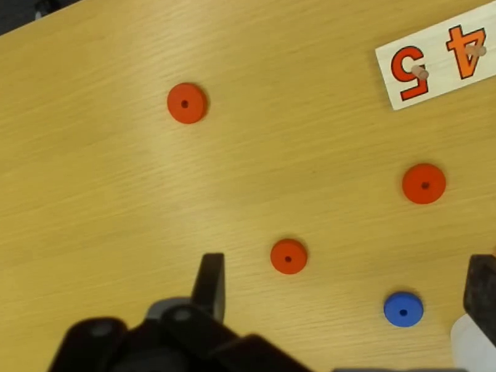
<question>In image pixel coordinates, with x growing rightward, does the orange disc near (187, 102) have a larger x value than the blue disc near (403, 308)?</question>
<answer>no</answer>
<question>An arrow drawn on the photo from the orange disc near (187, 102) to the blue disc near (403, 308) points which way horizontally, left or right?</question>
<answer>right</answer>
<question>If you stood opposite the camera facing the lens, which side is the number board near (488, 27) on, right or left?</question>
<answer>left</answer>
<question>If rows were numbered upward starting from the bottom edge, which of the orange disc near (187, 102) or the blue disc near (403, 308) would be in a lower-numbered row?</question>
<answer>the blue disc</answer>
